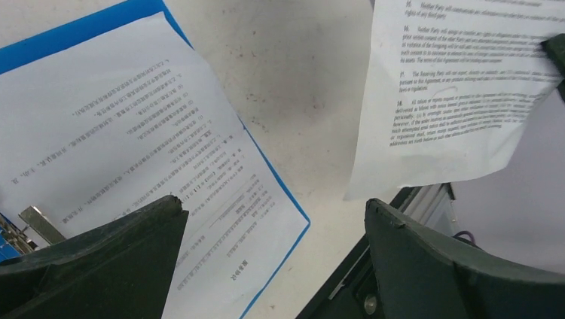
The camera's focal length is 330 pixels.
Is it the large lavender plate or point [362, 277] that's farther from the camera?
No large lavender plate in view, so I can't say.
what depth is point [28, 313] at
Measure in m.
~0.060 meters
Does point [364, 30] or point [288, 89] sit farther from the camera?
Point [364, 30]
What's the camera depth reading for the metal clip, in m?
~0.244 meters
